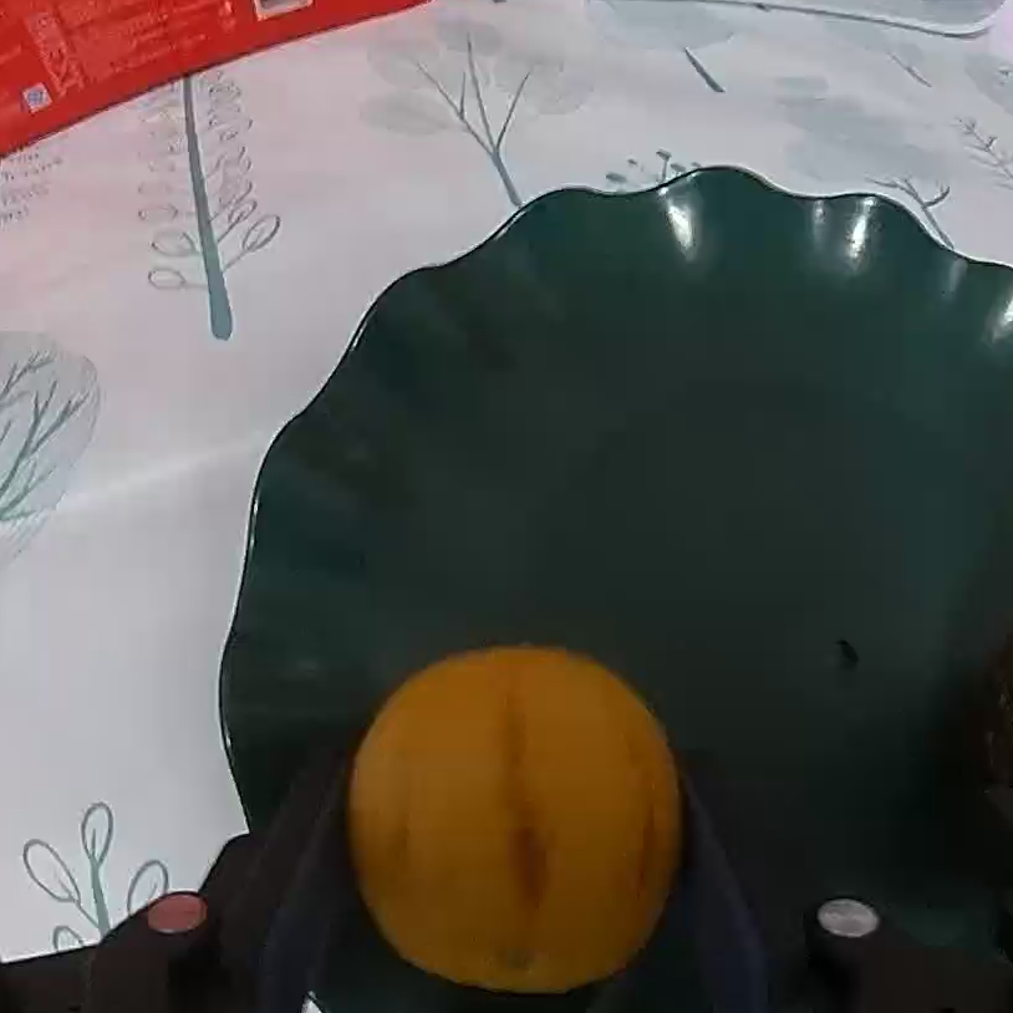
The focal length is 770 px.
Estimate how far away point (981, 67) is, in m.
0.26
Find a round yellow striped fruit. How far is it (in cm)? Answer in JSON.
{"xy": [517, 787], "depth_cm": 9.2}
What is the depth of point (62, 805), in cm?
14.4
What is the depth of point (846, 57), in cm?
24.6
